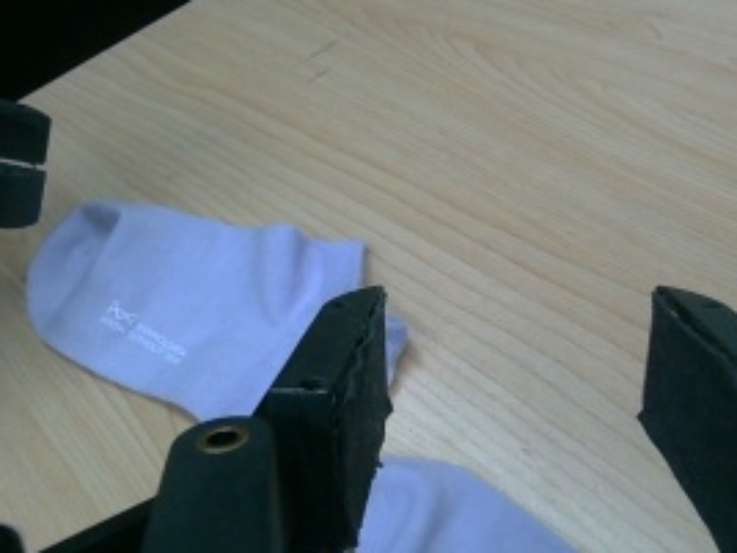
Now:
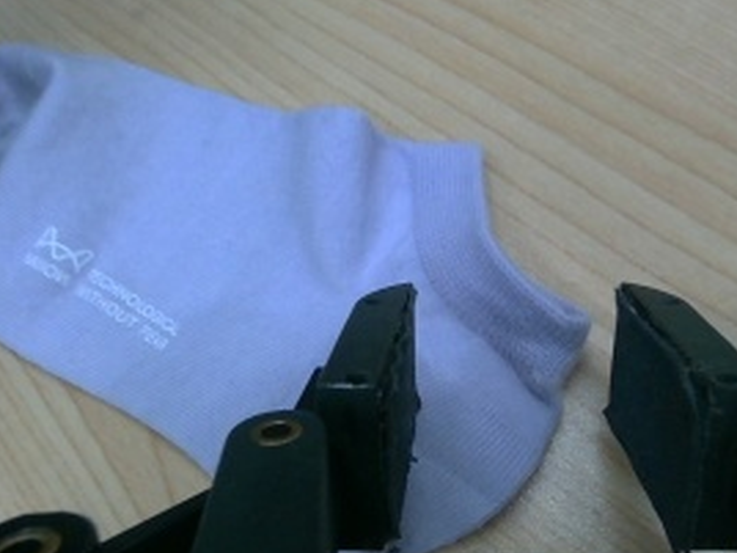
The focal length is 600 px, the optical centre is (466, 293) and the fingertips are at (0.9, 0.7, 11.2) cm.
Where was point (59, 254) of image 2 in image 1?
[119, 315]
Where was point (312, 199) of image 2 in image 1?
[265, 276]
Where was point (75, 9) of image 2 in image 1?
[130, 176]
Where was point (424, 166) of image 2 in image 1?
[331, 255]
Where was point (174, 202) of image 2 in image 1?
[187, 284]
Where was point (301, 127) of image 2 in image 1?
[260, 237]
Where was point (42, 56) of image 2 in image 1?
[112, 206]
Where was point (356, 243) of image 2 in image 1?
[288, 298]
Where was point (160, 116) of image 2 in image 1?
[180, 235]
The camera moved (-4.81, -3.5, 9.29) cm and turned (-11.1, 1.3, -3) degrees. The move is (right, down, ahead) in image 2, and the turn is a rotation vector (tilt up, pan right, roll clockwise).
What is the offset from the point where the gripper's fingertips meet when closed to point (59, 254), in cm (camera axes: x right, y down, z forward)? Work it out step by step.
In image 1: (119, 315)
Lens distortion: small
Without the rotation = (119, 315) rotated by (11.1, -1.3, 3) degrees = (98, 178)
Disparity in y = 178 - 254 = -76 px
Pixels from centre = 178 - 293 = -115 px
Depth = (focal length × move down - pixels from centre × move ahead) / disparity = (600 × (-3.5) - (-115) × 9.29) / (-76) = (-2100 - (-1068.35)) / (-76) = -1031.65 / (-76) = 13.6 cm
Right of the camera = (x - centre x) × depth / focal length = (59 - 466) × 13.6 / 600 = -9.2 cm
Down from the camera = (y - centre y) × depth / focal length = (254 - 293) × 13.6 / 600 = -0.9 cm
Offset = (right, down, depth) - fingertips = (-9.2, -0.9, 13.6) - (0.9, 0.7, 11.2) = (-10.1, -1.6, 2.4) cm
Between the fingers? no
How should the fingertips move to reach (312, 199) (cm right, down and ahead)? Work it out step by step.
In image 1: (265, 276)
Lens distortion: small
Without the rotation = (265, 276) rotated by (11.1, -1.3, 3) degrees = (248, 146)
Disparity in x = 248 - 312 = -64 px
Pixels from centre = 248 - 466 = -218 px
Depth = (focal length × move right - pixels from centre × move ahead) / disparity = (600 × (-4.81) - (-218) × 9.29) / (-64) = (-2886 - (-2025.22)) / (-64) = -860.78 / (-64) = 13.4 cm
Right of the camera = (x - centre x) × depth / focal length = (312 - 466) × 13.4 / 600 = -3.4 cm
Down from the camera = (y - centre y) × depth / focal length = (199 - 293) × 13.4 / 600 = -2.1 cm
Offset = (right, down, depth) - fingertips = (-3.4, -2.1, 13.4) - (0.9, 0.7, 11.2) = (-4.3, -2.8, 2.2) cm
Between the fingers? no
